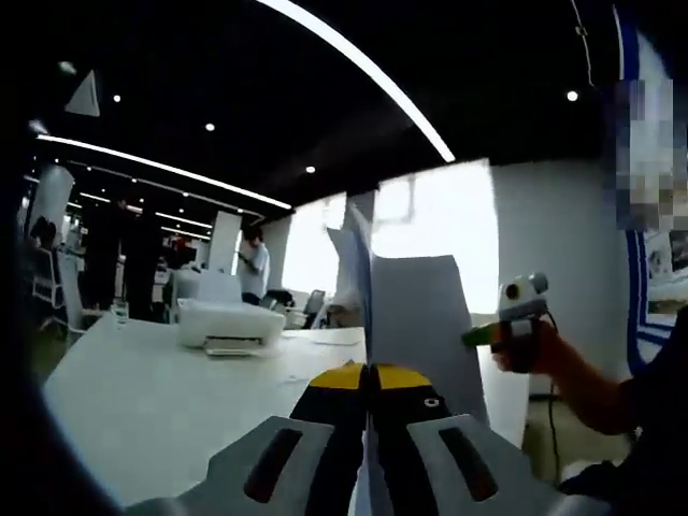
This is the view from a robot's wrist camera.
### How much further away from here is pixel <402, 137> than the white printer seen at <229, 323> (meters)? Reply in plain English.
Looks like 1.85 meters.

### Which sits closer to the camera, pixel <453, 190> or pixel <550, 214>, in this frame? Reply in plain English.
The closer one is pixel <550, 214>.

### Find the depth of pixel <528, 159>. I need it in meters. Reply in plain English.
Depth: 1.92 meters.

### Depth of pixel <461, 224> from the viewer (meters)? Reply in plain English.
That's 2.41 meters.

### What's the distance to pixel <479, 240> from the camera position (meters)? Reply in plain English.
Maybe 2.24 meters.

